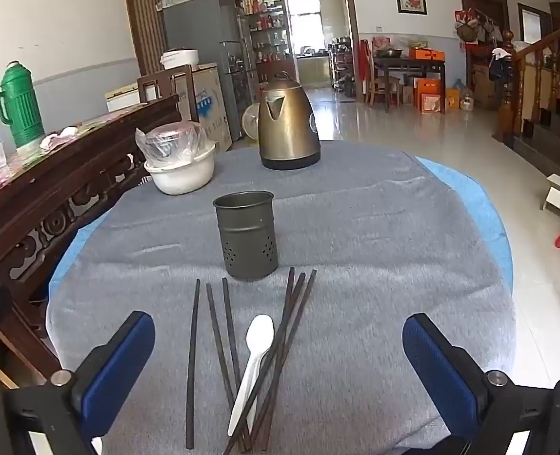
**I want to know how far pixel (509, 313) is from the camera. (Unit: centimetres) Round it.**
28 centimetres

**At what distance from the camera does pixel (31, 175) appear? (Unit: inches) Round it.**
18 inches

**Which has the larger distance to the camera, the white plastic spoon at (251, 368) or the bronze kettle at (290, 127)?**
The bronze kettle

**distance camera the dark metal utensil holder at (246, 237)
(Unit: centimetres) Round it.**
39 centimetres

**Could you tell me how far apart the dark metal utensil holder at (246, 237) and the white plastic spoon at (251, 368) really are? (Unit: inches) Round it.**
7 inches

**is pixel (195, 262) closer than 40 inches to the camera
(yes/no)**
Yes

